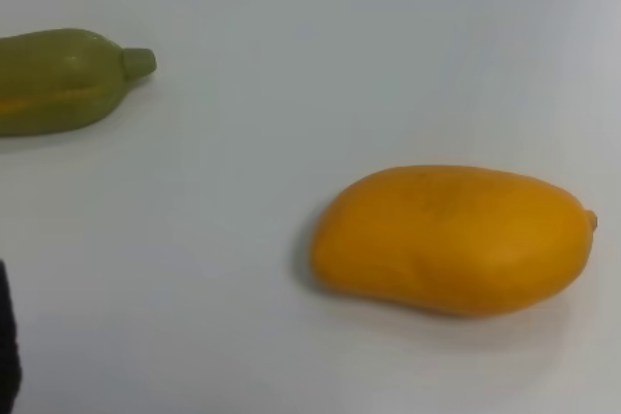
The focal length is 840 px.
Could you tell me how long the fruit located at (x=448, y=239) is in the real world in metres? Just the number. 0.113
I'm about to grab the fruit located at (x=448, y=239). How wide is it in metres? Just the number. 0.063
